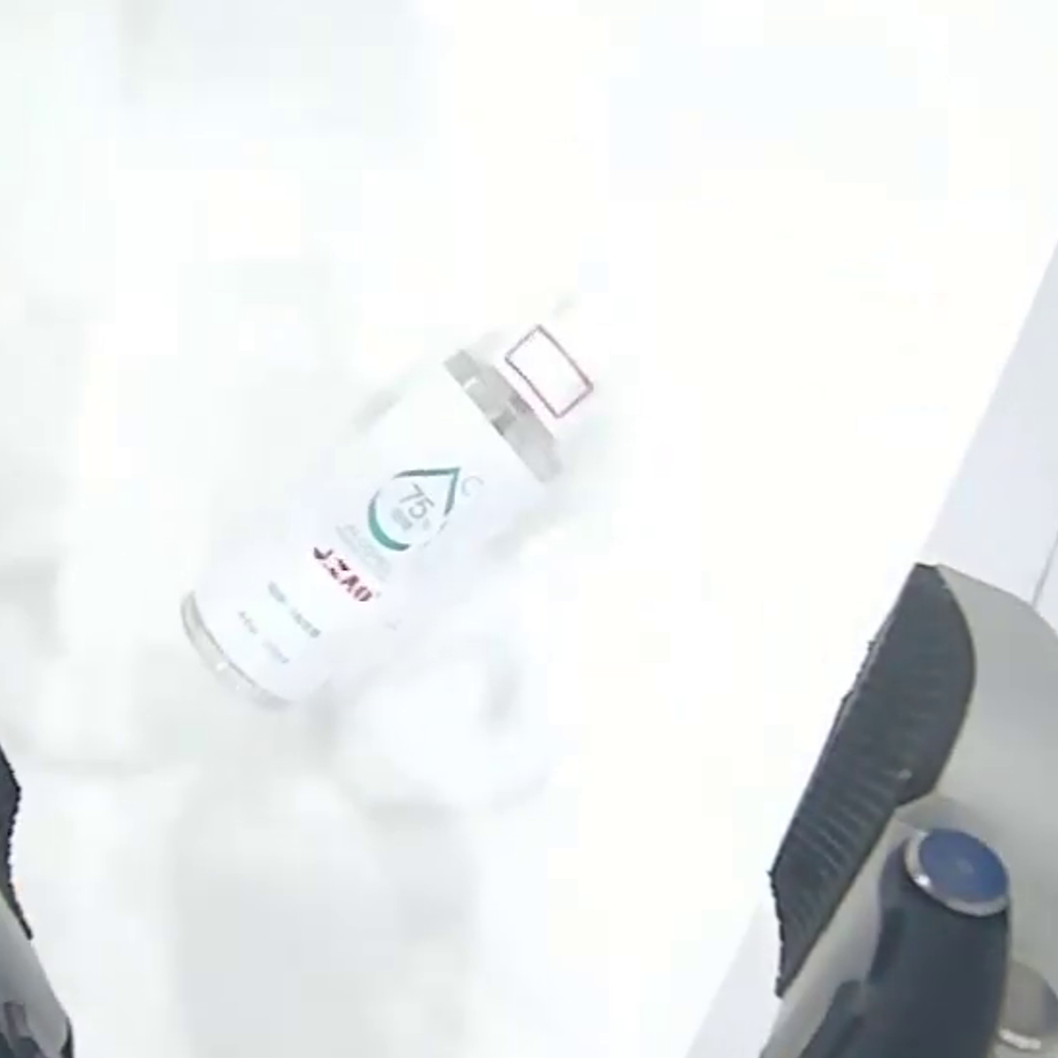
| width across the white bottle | 4cm |
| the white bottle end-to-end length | 11cm |
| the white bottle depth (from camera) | 20cm |
